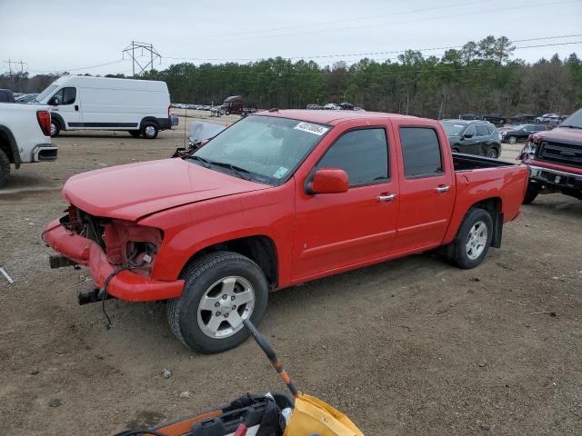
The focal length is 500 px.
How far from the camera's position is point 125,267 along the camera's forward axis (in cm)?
338

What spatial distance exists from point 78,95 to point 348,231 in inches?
696

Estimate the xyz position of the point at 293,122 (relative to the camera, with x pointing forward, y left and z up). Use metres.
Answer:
(4.49, -0.02, 0.86)

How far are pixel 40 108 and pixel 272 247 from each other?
22.8 feet

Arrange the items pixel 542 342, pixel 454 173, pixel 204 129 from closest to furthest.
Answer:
pixel 542 342 → pixel 454 173 → pixel 204 129

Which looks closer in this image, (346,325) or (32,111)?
(346,325)

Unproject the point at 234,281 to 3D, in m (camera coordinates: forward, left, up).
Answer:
(3.58, 0.41, -0.45)

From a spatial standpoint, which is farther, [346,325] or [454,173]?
[454,173]

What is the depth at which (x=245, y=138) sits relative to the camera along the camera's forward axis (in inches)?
182

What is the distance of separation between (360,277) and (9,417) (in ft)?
11.3

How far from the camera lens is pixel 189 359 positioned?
358cm

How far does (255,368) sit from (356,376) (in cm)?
71

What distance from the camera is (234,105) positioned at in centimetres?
5559

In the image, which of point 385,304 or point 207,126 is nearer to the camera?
point 385,304

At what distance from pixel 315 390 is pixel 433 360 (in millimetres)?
1028

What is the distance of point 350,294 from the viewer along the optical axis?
4875 millimetres

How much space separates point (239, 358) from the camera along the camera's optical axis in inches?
142

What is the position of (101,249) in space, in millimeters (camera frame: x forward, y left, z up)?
(3631, 1380, -228)

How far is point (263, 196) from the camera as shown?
3.67m

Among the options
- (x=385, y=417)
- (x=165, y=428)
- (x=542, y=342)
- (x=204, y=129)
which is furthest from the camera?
(x=204, y=129)

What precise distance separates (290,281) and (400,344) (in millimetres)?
1009

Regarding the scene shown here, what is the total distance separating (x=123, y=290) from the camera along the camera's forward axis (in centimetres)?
318

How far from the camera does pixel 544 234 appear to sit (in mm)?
7684
